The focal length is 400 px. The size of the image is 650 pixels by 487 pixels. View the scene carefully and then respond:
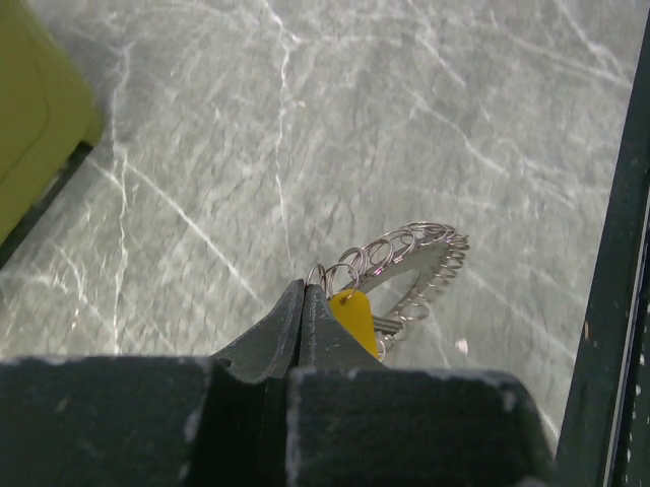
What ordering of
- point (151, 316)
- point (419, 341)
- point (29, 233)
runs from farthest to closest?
point (29, 233) > point (151, 316) > point (419, 341)

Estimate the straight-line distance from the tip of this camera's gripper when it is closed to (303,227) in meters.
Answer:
0.187

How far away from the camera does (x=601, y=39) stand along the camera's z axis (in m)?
0.378

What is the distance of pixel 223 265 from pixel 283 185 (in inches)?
3.44

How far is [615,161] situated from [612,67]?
106mm

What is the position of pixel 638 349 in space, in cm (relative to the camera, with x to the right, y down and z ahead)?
(21.5, 7.1, 26.9)

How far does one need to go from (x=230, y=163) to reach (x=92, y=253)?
0.472 feet

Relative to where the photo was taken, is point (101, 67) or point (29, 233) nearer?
point (29, 233)

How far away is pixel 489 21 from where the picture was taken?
0.403 metres

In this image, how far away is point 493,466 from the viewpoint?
0.095 ft

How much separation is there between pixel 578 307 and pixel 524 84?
0.212 meters

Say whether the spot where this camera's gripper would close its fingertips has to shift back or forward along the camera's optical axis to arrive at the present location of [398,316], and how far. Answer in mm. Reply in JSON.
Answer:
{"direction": "forward", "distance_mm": 143}

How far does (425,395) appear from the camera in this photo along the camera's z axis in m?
0.032

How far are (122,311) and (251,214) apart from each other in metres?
0.132

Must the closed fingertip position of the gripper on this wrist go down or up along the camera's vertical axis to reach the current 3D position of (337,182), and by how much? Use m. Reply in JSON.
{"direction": "up", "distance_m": 0.073}

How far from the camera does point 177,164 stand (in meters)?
0.375

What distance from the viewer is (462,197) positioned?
1.074 ft

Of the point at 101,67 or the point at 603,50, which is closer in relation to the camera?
the point at 603,50

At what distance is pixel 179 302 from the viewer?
31.9 centimetres

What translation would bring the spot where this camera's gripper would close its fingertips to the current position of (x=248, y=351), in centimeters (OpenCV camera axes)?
(-1.0, 0.5, -6.5)

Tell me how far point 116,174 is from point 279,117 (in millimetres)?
166

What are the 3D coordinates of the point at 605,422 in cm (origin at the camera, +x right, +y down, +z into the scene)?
(18.3, 11.5, 25.6)

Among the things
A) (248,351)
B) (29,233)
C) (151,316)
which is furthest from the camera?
(29,233)

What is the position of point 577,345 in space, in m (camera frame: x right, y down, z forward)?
(0.176, 0.069, 0.273)

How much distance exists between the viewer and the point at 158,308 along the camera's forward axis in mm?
319

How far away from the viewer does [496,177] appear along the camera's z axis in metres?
0.331

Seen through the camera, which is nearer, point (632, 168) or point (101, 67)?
point (632, 168)
